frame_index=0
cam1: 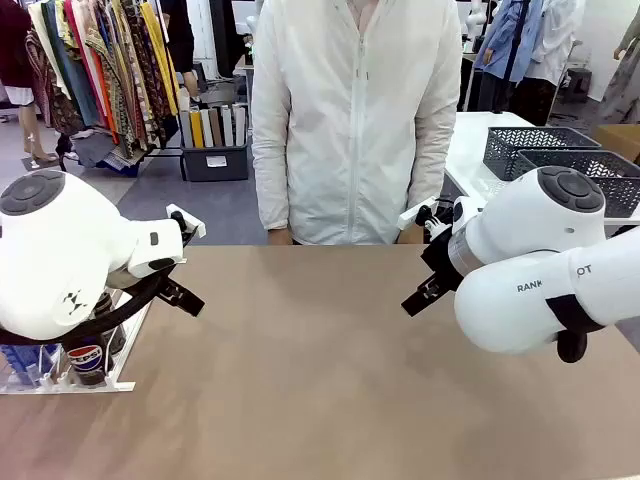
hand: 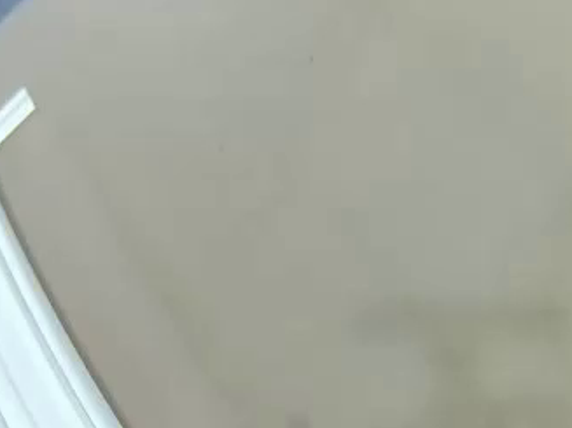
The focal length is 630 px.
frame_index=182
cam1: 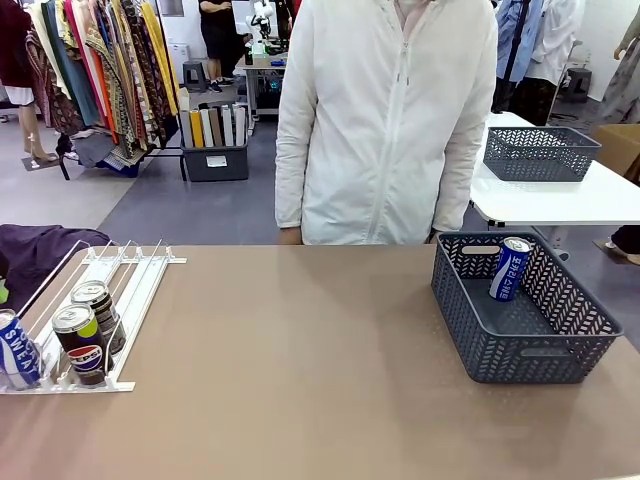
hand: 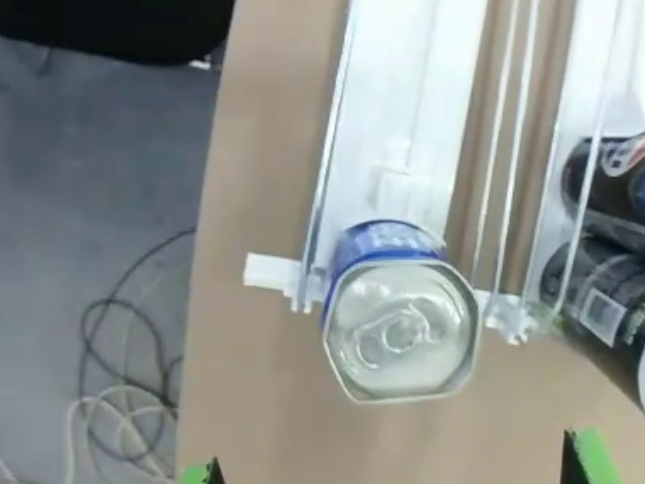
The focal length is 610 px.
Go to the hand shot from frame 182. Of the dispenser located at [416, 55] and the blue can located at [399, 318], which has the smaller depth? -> the blue can
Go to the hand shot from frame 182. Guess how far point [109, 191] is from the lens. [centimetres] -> 125.8 cm
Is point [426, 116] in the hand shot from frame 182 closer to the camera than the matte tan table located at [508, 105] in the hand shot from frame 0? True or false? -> false
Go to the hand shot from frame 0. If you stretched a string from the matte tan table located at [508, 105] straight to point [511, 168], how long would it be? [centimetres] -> 2.8 cm
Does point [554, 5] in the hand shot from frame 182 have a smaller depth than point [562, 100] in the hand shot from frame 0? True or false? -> false
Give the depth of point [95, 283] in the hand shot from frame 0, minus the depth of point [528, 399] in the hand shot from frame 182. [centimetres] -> -5.4 cm
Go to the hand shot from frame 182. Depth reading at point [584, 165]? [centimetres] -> 28.2 cm
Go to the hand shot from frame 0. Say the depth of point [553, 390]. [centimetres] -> 21.9 cm
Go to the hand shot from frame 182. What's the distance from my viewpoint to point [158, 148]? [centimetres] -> 124.3 cm
